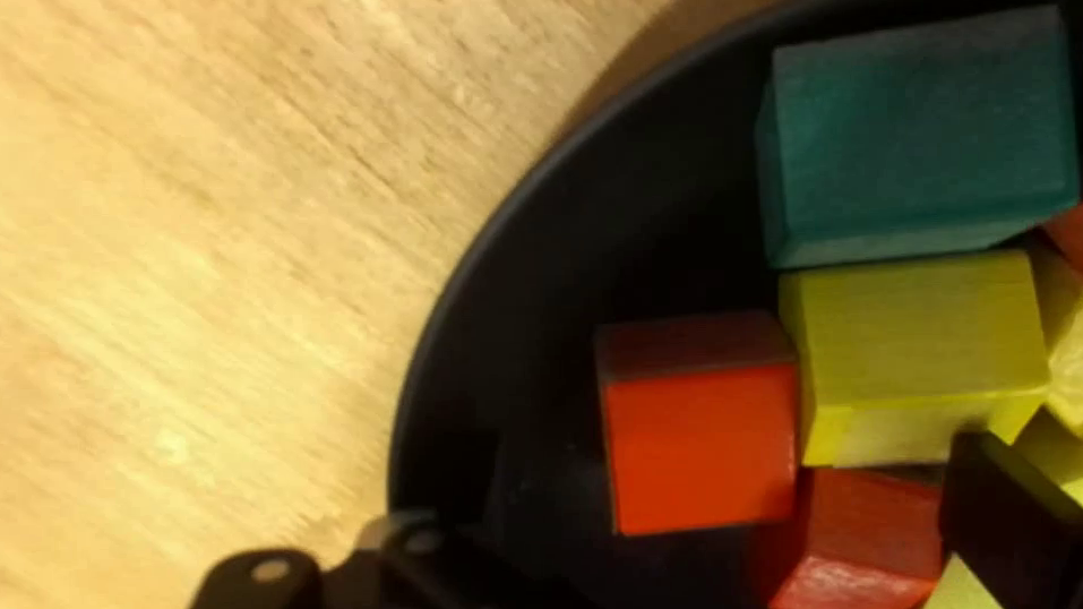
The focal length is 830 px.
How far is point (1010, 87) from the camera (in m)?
0.12
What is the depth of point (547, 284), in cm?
15.3
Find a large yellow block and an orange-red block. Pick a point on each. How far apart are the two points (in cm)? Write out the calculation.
Large yellow block: at (913, 328), depth ≈ 14.2 cm
Orange-red block: at (697, 371), depth ≈ 14.7 cm
Gap across the image ≈ 3.7 cm
Depth gap = 14.7 - 14.2 = 0.5 cm
Distance = √(gap across the image² + depth gap²) = √(3.7² + 0.5²) = 3.7 cm
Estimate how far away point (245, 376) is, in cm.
19.7
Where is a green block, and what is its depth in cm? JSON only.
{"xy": [913, 125], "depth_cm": 12.0}
